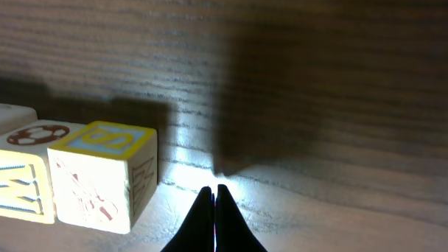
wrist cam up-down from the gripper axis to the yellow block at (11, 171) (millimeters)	up by 17
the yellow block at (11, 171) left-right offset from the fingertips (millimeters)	left by 74
